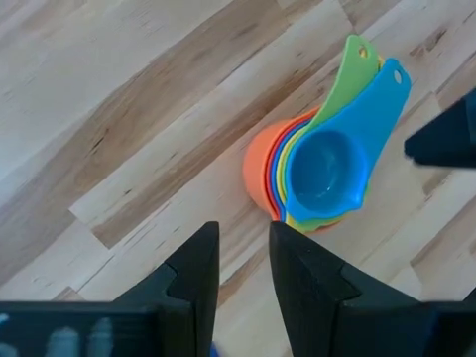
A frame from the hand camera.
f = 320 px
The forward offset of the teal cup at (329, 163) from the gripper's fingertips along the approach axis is 130 mm.
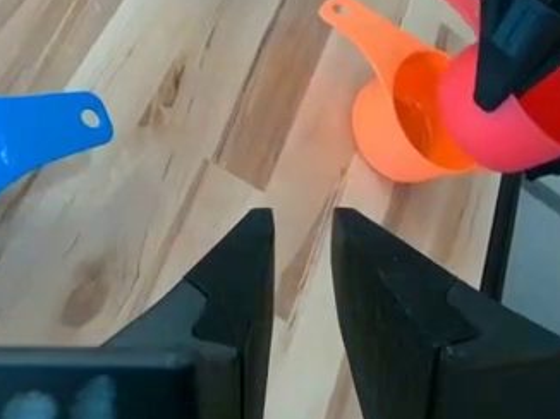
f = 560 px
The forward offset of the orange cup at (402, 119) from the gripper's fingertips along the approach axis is 246 mm.
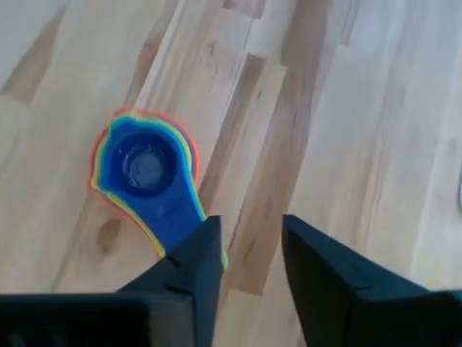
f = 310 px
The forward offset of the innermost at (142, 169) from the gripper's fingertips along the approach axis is 133 mm.
